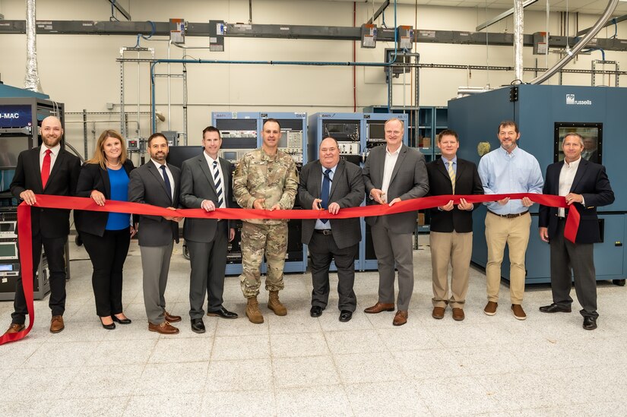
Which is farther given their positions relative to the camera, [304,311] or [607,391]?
[304,311]

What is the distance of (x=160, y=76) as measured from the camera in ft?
27.9

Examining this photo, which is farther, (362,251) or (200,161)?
(362,251)

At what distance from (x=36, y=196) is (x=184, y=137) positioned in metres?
5.31

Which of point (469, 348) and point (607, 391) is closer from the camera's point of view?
point (607, 391)

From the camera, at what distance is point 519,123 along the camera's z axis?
4.84 metres

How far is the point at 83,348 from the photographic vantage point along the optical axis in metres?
3.43

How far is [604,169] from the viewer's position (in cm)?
385

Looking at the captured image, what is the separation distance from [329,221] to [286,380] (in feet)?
4.78

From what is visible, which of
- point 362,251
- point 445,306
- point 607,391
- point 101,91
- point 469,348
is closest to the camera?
point 607,391

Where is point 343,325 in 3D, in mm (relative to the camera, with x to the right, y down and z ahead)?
(251, 990, 3902)

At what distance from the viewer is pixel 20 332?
3.61 meters

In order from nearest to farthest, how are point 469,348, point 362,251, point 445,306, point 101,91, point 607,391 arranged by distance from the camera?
point 607,391 → point 469,348 → point 445,306 → point 362,251 → point 101,91

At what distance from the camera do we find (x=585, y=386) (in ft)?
9.30

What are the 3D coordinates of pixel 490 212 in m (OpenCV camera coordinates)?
(1.61, 0.03, 4.18)

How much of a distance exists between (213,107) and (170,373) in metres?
6.94

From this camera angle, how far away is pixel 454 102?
6.30 meters

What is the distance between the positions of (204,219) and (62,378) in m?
1.45

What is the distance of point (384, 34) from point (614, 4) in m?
3.35

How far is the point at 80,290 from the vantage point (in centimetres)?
500

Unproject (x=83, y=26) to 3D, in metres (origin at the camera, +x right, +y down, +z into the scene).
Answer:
(-3.86, -3.07, 7.75)

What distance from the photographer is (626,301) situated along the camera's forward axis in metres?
4.58

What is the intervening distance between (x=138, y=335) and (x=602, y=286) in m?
4.84
